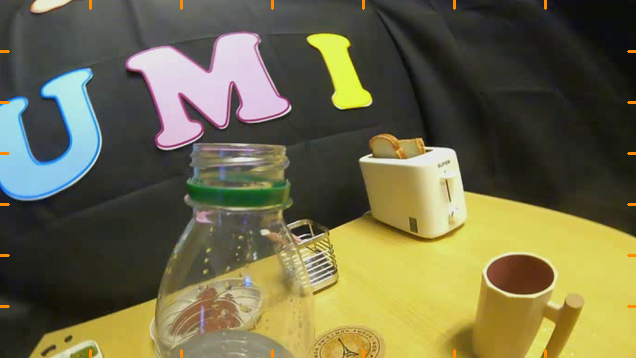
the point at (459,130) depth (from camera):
1.128 m.
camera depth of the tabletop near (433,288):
0.392 m.
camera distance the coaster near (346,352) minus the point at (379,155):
-0.346 m.
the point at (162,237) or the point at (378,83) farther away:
The point at (378,83).
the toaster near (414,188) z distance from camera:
0.539 m.
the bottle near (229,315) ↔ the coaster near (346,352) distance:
0.279 m.
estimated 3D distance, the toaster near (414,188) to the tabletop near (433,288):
0.212 m.
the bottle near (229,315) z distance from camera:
0.078 m.
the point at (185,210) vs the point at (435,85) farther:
The point at (435,85).
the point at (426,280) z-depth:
0.416 m.
